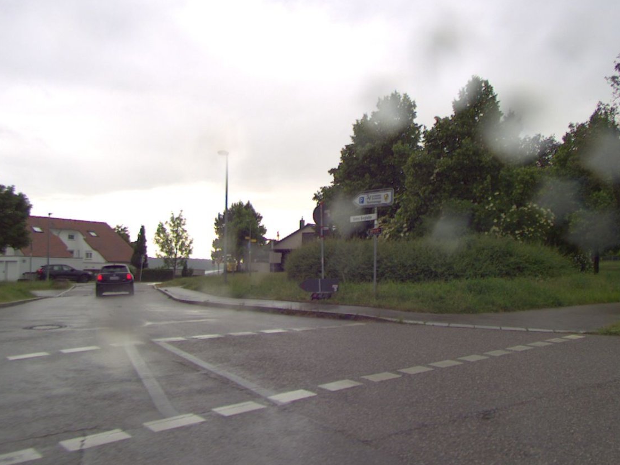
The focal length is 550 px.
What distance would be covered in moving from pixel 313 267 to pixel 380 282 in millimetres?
3557

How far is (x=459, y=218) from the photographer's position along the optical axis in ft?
79.9

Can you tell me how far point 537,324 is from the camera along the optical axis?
37.6 feet

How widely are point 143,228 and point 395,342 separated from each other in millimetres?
51974

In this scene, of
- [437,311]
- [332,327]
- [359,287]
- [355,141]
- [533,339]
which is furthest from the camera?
[355,141]

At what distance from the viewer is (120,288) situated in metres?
25.2

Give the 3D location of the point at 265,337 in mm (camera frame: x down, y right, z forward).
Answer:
(1625, -709, 8787)

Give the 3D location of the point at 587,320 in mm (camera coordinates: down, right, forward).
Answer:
(1809, 5886, 11978)

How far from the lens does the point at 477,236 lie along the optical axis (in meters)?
19.9

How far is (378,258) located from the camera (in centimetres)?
1841

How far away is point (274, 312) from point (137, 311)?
10.4 ft

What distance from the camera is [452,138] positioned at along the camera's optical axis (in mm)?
26698

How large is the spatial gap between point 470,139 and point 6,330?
2092 cm

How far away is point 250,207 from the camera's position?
62798 millimetres

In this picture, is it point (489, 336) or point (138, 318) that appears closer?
point (489, 336)

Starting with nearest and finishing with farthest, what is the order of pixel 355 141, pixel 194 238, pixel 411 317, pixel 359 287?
pixel 411 317 → pixel 359 287 → pixel 355 141 → pixel 194 238

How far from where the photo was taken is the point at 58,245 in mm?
71998

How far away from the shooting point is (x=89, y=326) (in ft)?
30.6

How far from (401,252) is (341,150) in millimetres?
16549

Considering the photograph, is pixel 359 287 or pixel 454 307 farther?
pixel 359 287

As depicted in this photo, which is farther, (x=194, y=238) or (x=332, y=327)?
(x=194, y=238)

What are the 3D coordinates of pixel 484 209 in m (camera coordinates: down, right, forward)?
(-0.94, 7.37, 23.77)

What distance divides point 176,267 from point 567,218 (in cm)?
5233
